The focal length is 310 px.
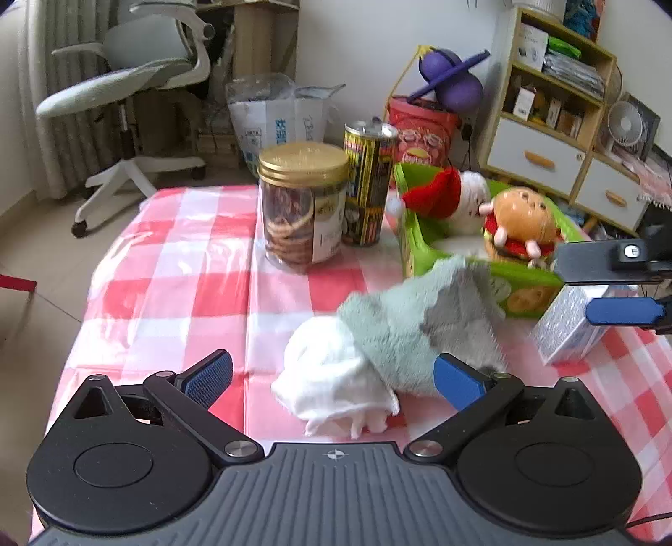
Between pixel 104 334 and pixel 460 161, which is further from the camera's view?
pixel 460 161

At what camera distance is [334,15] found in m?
0.90

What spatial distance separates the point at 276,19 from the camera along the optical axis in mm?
963

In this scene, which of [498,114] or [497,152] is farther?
[497,152]

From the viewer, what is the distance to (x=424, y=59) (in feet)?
2.69

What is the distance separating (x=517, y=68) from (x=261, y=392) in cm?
107.9

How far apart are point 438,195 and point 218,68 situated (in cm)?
102.4

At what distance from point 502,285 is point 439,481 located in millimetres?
240

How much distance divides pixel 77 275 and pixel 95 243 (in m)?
0.15

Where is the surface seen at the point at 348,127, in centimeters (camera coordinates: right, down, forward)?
(1.2, -14.7, 27.0)

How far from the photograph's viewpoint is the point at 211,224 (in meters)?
0.35

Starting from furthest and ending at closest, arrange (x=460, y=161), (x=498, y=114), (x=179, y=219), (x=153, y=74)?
(x=460, y=161), (x=498, y=114), (x=153, y=74), (x=179, y=219)

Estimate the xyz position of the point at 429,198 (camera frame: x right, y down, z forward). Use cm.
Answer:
(8.7, -8.0, 27.7)

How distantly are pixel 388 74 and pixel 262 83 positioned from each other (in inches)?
19.80

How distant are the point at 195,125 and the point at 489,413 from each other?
4.499ft

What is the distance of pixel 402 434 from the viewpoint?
195mm

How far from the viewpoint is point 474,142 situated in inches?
39.78

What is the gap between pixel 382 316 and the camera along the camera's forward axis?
19.1 cm

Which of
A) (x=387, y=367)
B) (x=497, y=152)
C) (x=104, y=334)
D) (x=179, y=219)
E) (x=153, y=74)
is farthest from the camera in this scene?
(x=497, y=152)

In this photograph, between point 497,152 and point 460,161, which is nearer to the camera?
point 497,152

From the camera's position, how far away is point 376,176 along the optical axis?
11.29 inches

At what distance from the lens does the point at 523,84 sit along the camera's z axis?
2.519ft

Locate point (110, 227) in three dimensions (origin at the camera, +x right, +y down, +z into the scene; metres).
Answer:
(-0.754, -0.191, 0.846)
